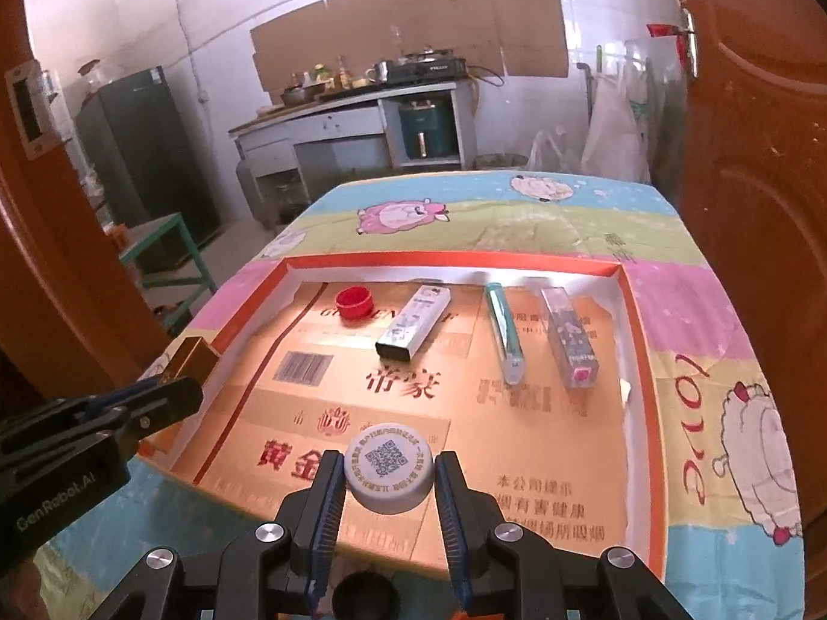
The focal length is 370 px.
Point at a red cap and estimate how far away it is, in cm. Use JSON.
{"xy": [355, 302], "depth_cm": 30.8}
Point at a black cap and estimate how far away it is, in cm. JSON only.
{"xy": [367, 600], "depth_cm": 14.4}
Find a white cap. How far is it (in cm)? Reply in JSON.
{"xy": [389, 474], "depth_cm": 11.4}
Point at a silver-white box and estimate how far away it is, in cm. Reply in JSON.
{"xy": [415, 321], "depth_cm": 25.9}
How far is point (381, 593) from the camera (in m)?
0.144
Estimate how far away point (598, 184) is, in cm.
43.5
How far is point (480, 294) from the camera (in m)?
0.290
